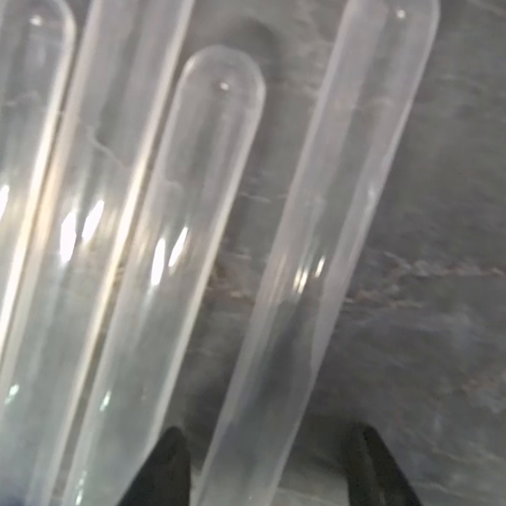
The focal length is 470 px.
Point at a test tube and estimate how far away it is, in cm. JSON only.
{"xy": [389, 21], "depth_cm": 7.6}
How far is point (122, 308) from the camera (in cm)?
9.1
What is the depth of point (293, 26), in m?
0.077
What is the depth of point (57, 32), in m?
0.079
